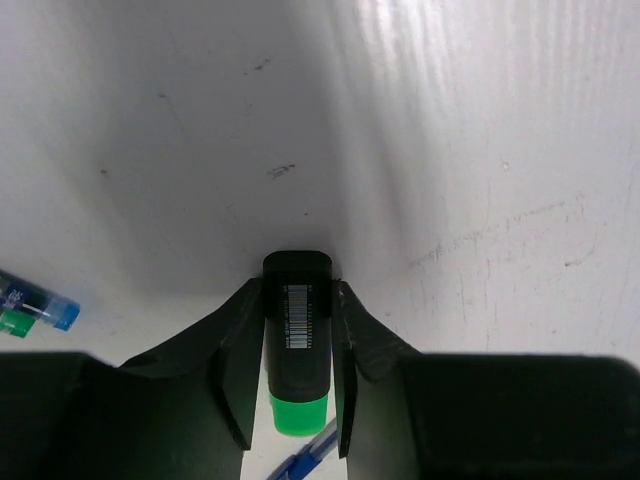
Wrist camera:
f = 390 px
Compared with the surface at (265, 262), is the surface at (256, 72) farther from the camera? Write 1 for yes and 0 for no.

0

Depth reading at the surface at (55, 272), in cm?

roughly 14.0cm

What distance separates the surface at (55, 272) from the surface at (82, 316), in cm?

roughly 2.4cm

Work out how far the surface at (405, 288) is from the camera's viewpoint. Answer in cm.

roughly 15.6cm

